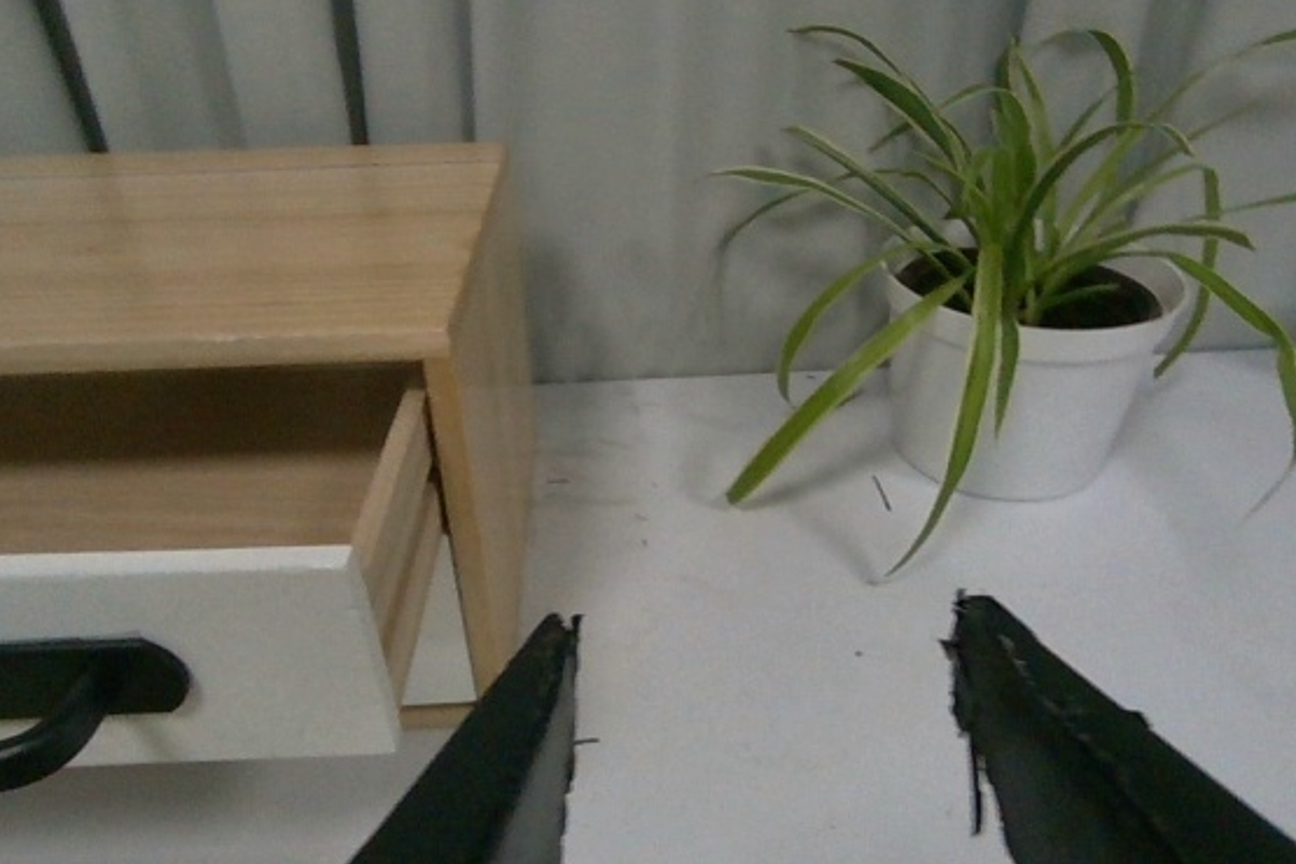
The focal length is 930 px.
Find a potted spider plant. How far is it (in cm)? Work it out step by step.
Position in the image: (1035, 300)
Endpoints: (1056, 494), (1058, 34)
Size in pixels = sqrt((1058 - 1056)^2 + (494 - 34)^2) = 460 px
Real size: about 29.5 cm
Distance from the camera = focal length * real size / size in pixels = 930 * 29.5 / 460 = 59.6 cm
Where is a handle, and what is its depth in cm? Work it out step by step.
Position in the image: (75, 685)
Endpoints: (41, 643), (48, 774)
Size in pixels = sqrt((48 - 41)^2 + (774 - 643)^2) = 131 px
Real size: about 3.4 cm
Distance from the camera = focal length * real size / size in pixels = 930 * 3.4 / 131 = 24.1 cm
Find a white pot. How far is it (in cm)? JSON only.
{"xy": [1077, 384], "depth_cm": 52.8}
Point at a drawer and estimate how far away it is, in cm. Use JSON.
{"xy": [241, 521], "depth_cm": 36.7}
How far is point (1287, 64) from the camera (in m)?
0.60
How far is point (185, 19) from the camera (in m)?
0.55
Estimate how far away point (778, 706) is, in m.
0.45
